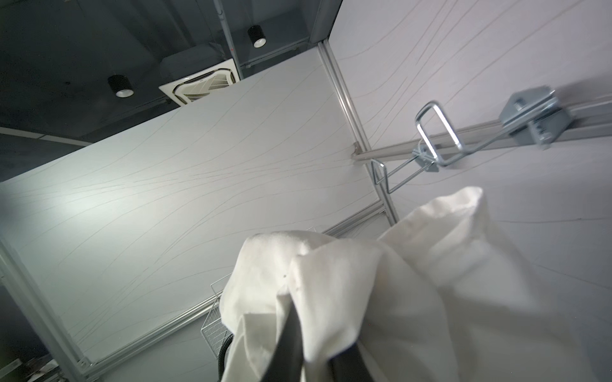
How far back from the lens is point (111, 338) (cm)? 62.7 cm
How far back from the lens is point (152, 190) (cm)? 63.2 cm
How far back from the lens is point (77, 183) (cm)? 59.8 cm
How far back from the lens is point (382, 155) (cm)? 60.1 cm
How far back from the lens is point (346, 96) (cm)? 70.8 cm
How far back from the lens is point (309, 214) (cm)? 71.7 cm
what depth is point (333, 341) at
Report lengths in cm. 6.6 cm
